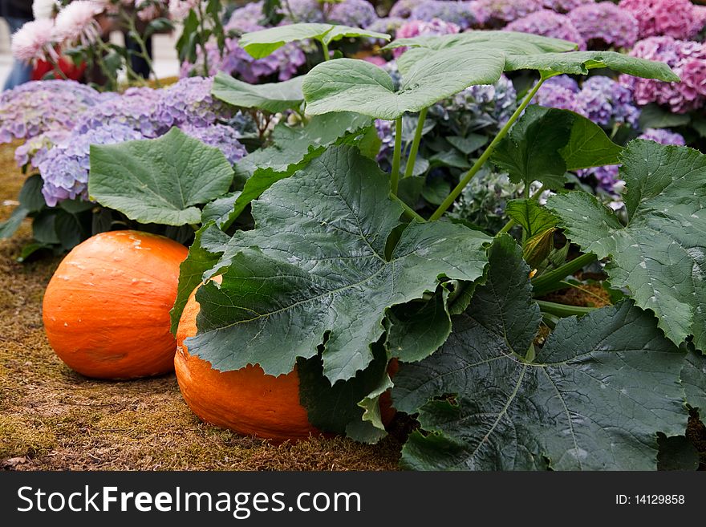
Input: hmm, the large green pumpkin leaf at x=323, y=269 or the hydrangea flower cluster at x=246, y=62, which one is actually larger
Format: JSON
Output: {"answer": "large green pumpkin leaf"}
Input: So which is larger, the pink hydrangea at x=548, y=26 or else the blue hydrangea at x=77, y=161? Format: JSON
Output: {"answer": "blue hydrangea"}
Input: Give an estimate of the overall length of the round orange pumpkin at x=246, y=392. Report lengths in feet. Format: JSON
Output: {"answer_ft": 1.1}
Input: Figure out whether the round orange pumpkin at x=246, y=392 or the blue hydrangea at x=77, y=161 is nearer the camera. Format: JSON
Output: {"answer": "round orange pumpkin"}
